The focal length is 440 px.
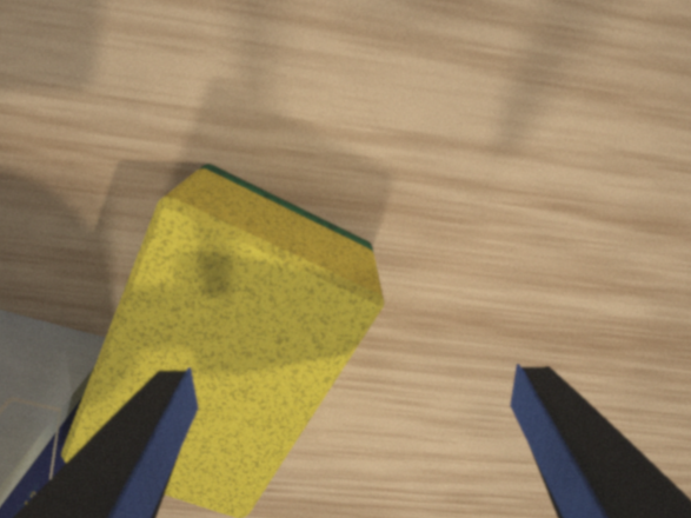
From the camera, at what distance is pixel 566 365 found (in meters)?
0.171

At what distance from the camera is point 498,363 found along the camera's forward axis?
17.0 cm

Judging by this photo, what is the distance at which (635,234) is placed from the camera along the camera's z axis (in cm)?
14.9

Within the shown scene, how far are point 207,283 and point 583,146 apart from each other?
118 mm

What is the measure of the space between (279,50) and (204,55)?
0.021 m

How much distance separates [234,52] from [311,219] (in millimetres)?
52

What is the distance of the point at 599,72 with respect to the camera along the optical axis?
0.128 meters

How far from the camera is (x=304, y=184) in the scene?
139 mm

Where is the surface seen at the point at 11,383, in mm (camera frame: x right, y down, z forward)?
(-99, 37, 130)

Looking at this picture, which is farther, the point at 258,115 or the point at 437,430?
the point at 437,430

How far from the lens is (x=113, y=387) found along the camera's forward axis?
12.1 cm

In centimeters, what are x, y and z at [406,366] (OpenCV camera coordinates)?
(2.3, 4.1, 16.9)

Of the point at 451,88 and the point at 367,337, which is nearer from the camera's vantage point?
the point at 451,88

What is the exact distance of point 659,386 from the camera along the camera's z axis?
176 millimetres

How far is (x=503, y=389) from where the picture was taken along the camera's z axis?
0.175 metres

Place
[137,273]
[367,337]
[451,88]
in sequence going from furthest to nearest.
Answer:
[367,337] → [451,88] → [137,273]

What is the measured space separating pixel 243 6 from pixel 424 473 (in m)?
0.188
